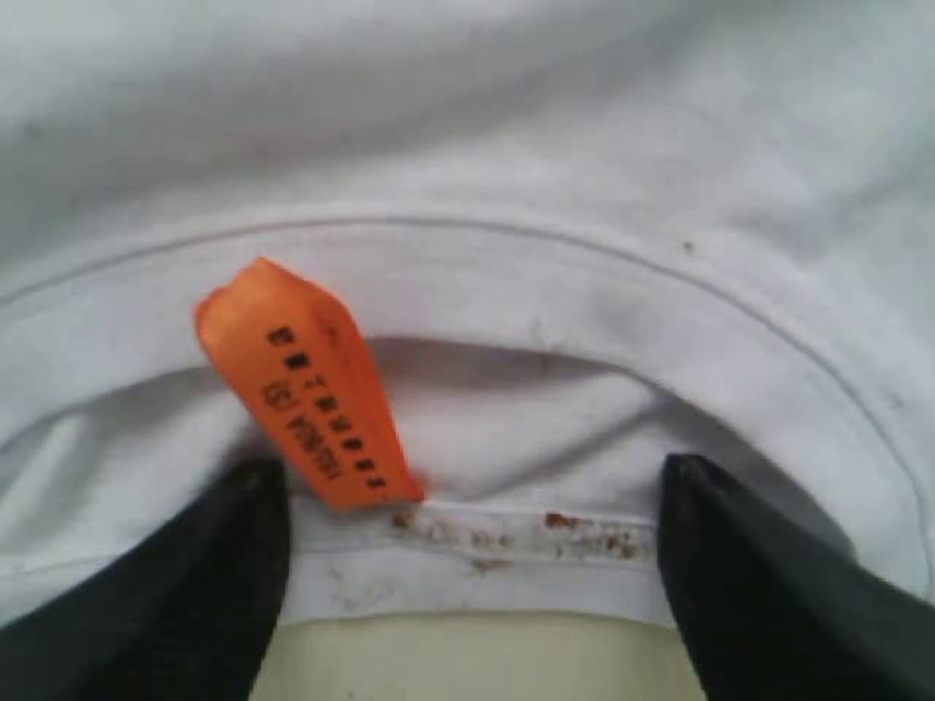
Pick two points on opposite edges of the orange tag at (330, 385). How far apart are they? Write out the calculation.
Physical span ≈ 1.8 cm
Opposite edges: (268, 434), (371, 353)
Apparent span = √((371 - 268)² + (434 - 353)²) = 131 px
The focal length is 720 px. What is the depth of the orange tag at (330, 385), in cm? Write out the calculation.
Distance from the camera = focal length · physical span / apparent span = 720 · 1.8 / 131 = 9.9 cm
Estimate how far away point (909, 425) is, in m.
0.117
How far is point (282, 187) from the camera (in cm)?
9.5
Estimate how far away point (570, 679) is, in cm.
13.4
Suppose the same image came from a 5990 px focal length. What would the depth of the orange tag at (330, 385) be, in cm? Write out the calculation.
Distance from the camera = focal length · physical span / apparent span = 5990 · 1.8 / 131 = 82.3 cm
